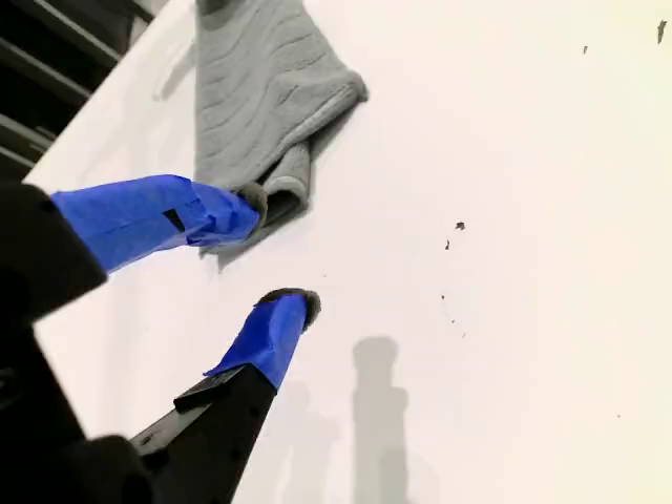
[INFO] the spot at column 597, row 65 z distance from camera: 6.7 inches
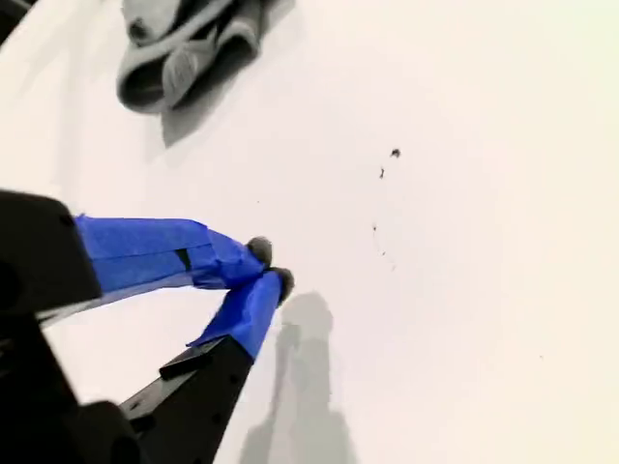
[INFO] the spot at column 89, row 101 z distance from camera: 13.9 inches
